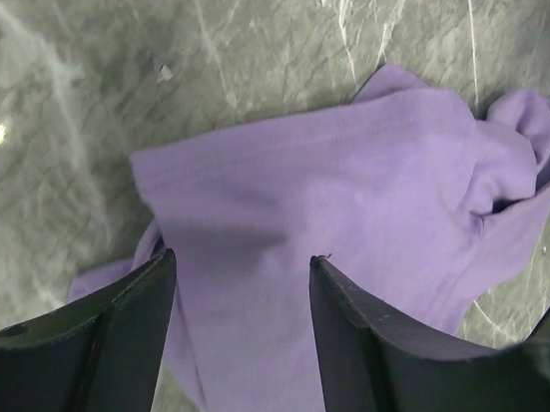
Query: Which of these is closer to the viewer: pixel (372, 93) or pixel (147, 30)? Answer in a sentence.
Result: When pixel (372, 93) and pixel (147, 30) are compared by distance to the camera, the closer is pixel (147, 30).
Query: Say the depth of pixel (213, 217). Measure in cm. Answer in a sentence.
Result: Looking through the camera, pixel (213, 217) is about 17.2 centimetres away.
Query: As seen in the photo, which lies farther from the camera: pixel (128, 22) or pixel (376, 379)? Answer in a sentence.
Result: Between pixel (128, 22) and pixel (376, 379), the object deeper in the scene is pixel (128, 22).
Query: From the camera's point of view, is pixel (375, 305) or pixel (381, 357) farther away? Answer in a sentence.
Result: In terms of distance to the camera, between pixel (381, 357) and pixel (375, 305) the larger belongs to pixel (375, 305).
